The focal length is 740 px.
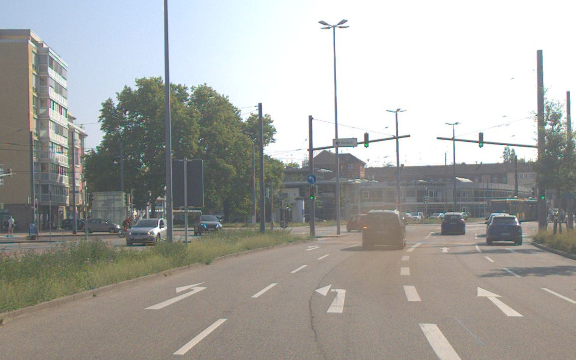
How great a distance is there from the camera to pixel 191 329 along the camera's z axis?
396 inches

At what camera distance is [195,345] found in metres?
8.70

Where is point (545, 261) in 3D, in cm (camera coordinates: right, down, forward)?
(858, 260, 2449)

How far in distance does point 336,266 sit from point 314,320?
1130 centimetres

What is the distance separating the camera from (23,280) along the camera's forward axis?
11889 millimetres

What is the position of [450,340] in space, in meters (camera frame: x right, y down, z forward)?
(2.05, 1.92, 9.25)

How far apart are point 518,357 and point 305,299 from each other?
6010 millimetres

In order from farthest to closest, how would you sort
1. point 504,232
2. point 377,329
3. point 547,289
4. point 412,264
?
point 504,232
point 412,264
point 547,289
point 377,329

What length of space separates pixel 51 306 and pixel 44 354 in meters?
4.37

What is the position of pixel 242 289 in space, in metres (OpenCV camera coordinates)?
(-0.94, 2.17, 15.28)

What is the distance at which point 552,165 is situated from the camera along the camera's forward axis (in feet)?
116

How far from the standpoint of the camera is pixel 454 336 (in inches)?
375

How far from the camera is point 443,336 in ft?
31.4

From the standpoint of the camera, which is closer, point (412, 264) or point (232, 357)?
point (232, 357)

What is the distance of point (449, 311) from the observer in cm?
1196

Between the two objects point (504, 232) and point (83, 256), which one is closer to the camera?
point (83, 256)

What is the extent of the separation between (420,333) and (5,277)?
22.7 feet

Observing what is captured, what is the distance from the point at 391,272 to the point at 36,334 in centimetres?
1207

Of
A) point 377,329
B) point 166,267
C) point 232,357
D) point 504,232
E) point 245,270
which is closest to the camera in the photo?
point 232,357

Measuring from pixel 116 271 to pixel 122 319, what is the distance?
204 inches

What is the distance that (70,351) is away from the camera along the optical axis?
26.9 feet

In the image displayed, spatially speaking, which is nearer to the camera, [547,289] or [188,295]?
[188,295]

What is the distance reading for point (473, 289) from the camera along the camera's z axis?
51.0ft
